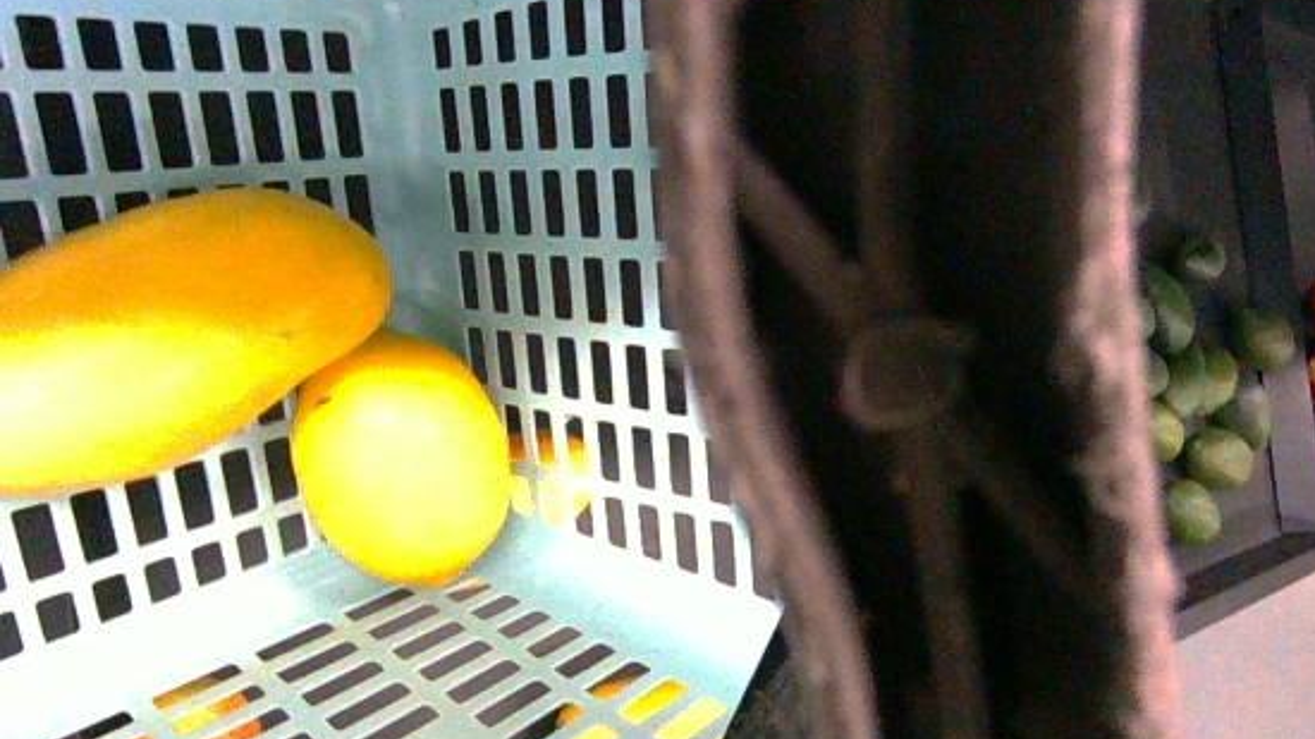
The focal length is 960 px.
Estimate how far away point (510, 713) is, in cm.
28.1
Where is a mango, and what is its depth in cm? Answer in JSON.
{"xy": [170, 336], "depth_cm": 23.7}
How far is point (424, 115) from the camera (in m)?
0.325
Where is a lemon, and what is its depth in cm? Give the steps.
Position in the image: (405, 457)
Edge pixels: (314, 522), (492, 406)
Apparent span = √((492 − 314)² + (522 − 406)²) = 212 px
True span ≈ 6.6 cm
Distance = focal length × true span / apparent span = 960 × 6.6 / 212 = 29.9 cm
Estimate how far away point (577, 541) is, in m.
0.344
